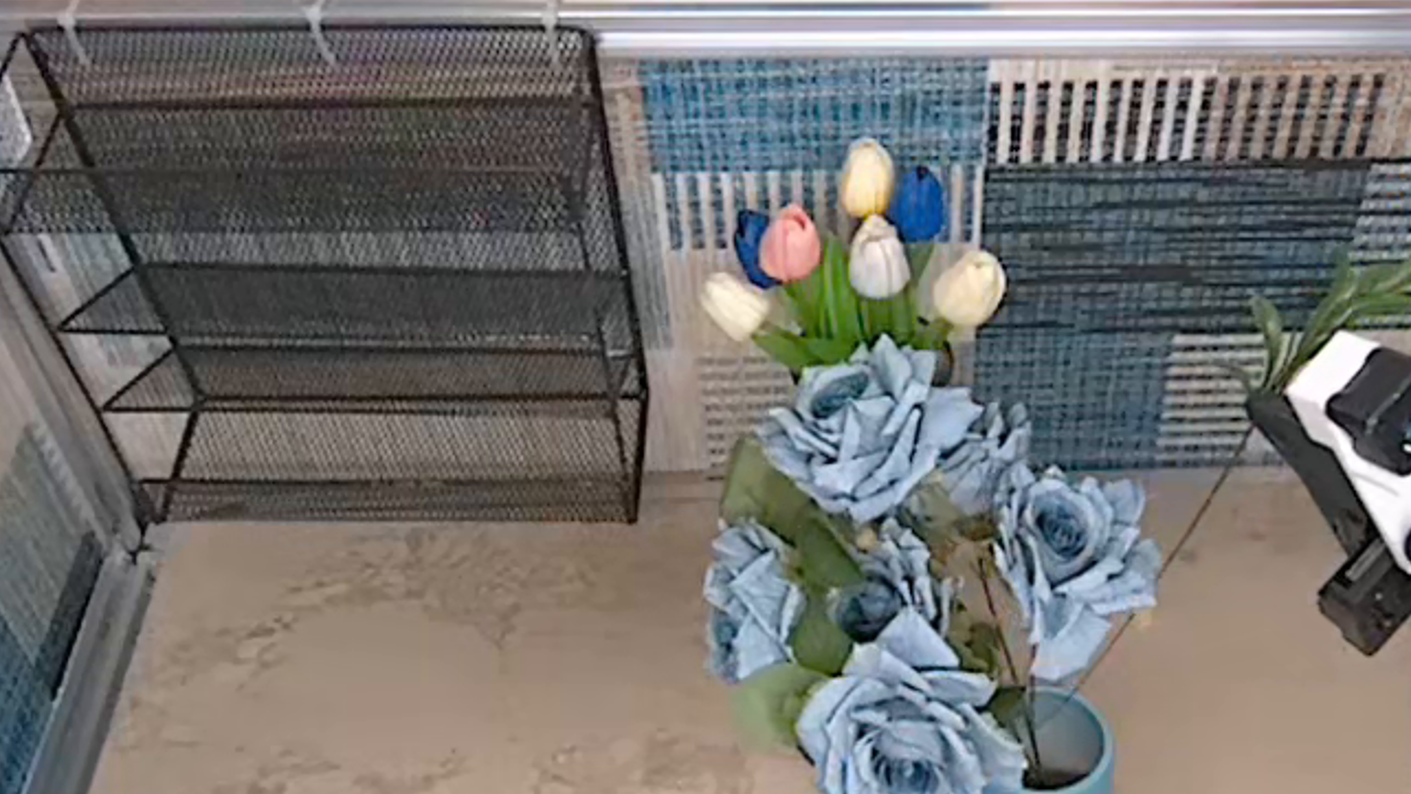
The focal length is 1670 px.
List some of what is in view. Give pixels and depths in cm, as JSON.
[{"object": "pink artificial tulip", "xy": [790, 249], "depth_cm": 93.2}]
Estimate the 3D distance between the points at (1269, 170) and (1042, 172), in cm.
15.1
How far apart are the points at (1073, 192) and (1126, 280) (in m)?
0.087
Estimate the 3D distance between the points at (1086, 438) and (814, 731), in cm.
65.0
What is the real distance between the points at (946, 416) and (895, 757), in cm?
14.7
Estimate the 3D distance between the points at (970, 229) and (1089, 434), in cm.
20.9
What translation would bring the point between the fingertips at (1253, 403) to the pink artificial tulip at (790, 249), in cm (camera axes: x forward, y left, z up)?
23.4, 20.5, 12.0
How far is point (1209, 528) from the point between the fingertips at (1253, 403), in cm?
7.1
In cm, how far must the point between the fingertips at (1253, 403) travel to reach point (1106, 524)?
8.0
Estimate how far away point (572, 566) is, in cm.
118.9
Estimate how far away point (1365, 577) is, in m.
0.625
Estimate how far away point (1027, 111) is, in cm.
105.9
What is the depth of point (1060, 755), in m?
0.855
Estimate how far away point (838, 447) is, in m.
0.700
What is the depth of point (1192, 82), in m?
1.043
